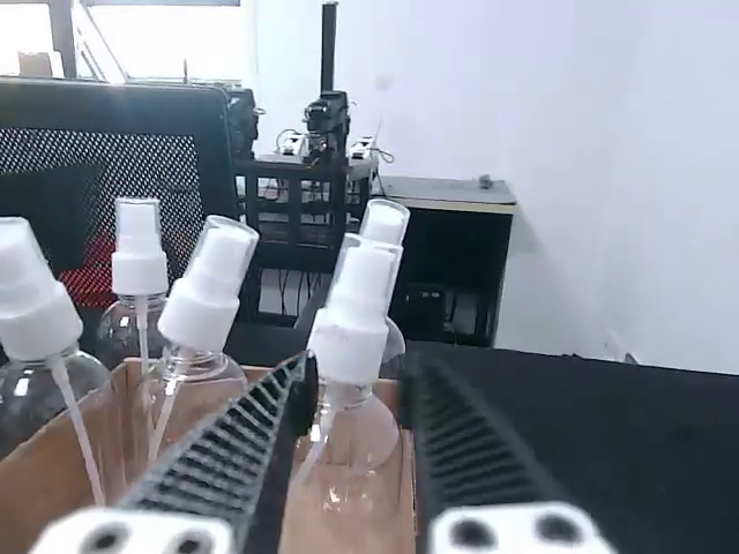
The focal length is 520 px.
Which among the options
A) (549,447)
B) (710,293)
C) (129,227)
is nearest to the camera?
(129,227)

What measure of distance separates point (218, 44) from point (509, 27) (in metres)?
1.172

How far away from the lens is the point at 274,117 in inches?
82.93

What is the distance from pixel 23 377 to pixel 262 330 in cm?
26.7

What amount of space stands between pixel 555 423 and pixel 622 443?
0.127ft

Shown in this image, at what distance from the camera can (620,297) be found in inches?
59.40

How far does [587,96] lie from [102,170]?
167.3cm

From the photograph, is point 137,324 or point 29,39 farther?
point 29,39

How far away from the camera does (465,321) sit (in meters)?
1.989

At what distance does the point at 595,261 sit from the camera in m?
1.761

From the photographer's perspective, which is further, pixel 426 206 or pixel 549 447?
pixel 426 206

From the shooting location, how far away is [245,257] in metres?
0.177

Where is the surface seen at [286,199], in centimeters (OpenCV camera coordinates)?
(-21.0, -20.2, 145.7)

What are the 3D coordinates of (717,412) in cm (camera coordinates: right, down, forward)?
(23.6, 9.4, 34.9)

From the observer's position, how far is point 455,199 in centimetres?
181.3

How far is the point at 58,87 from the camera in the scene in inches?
16.59

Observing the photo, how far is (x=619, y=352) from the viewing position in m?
1.481

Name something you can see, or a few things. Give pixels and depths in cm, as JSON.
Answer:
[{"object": "cardboard box", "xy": [40, 478], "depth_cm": 19.8}]
